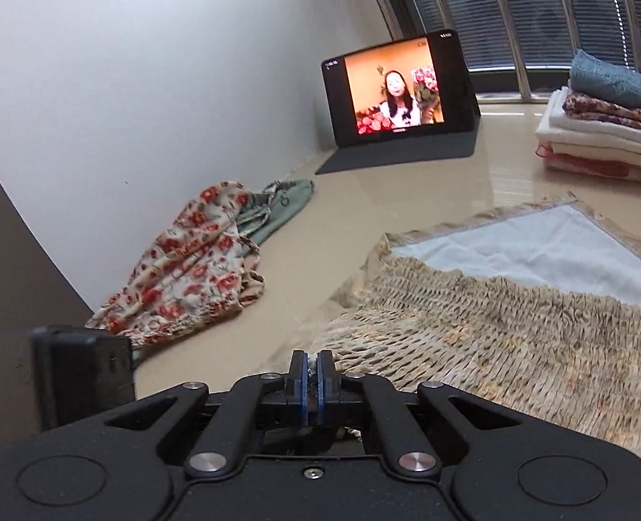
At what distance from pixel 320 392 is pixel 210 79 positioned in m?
0.610

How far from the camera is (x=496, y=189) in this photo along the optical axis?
40.0cm

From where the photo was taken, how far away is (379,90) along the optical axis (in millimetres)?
631

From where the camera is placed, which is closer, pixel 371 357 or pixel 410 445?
pixel 410 445

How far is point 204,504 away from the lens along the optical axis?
0.143 ft

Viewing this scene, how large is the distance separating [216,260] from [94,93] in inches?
12.96

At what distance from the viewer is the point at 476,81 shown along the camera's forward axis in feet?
2.305

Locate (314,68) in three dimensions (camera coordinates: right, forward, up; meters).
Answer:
(-0.012, 0.710, 0.426)

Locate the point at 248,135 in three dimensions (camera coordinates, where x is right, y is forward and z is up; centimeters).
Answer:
(-13.4, 63.2, 23.5)

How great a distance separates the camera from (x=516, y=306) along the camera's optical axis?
0.254 m

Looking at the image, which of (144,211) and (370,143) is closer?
(144,211)

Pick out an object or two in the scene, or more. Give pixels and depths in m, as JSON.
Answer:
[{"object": "floral garment", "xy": [192, 266], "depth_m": 0.495}]

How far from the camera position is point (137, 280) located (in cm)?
47.2

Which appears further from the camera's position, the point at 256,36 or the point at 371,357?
the point at 256,36

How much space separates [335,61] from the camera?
0.655 meters

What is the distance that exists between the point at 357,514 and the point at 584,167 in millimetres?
464

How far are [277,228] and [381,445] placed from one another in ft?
1.578

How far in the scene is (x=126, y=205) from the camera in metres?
0.494
